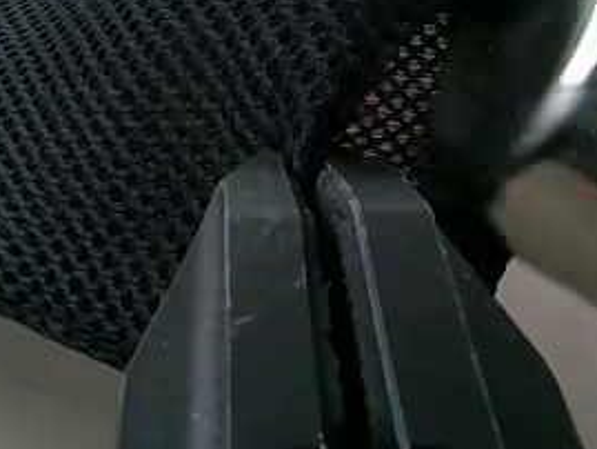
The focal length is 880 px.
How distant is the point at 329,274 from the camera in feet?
0.256

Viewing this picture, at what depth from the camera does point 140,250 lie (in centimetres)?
12.0

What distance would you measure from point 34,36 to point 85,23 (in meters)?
0.011

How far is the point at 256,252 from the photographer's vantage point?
0.072m

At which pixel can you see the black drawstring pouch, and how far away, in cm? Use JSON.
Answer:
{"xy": [112, 118], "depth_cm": 12.7}

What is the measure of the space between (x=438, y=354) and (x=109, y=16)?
0.288 ft

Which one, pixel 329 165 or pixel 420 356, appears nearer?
pixel 420 356

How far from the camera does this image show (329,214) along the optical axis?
0.288 feet

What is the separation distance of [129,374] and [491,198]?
0.056 m

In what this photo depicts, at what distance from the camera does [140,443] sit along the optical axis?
0.062 meters

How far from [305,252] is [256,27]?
49 millimetres

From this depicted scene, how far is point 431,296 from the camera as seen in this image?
72 millimetres

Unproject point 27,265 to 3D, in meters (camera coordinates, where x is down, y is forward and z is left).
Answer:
(0.006, 0.129, 0.040)

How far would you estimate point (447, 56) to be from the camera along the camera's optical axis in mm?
116

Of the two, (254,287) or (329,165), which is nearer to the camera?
(254,287)

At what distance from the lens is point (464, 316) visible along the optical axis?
0.235 ft

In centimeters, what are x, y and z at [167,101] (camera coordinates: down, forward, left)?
(-1.7, 12.0, 1.8)
